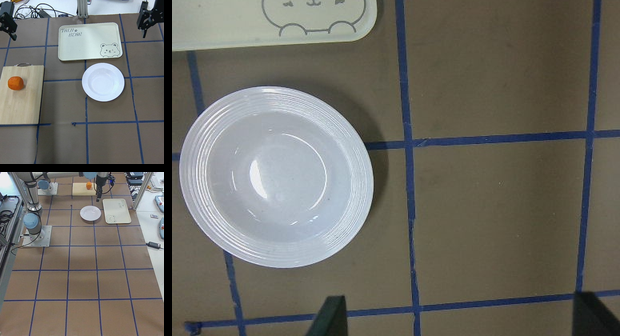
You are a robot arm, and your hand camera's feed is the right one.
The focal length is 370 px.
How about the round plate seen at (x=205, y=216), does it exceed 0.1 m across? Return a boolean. true
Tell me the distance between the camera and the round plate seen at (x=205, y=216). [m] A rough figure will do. 0.45
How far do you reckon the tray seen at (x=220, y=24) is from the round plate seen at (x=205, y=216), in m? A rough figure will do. 0.22
